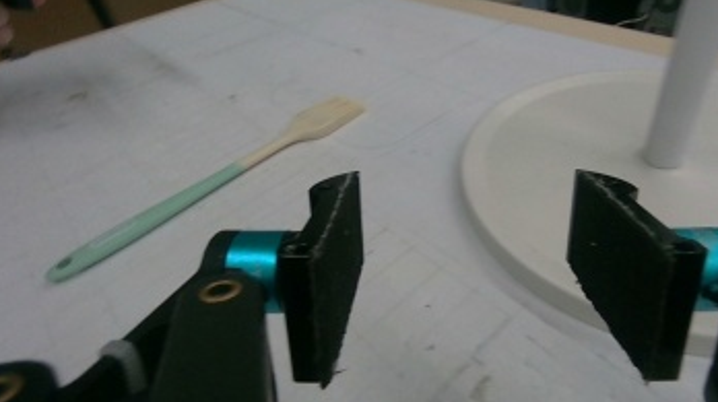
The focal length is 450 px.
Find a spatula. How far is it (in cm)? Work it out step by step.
Position in the image: (205, 188)
Endpoints: (45, 274), (353, 101)
Apparent span = √((353 - 45)² + (274 - 101)²) = 353 px
Real span ≈ 20.1 cm
Distance = focal length · real span / apparent span = 450 · 20.1 / 353 = 25.6 cm
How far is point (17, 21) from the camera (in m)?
1.463
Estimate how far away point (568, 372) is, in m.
0.159
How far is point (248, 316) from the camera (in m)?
0.062
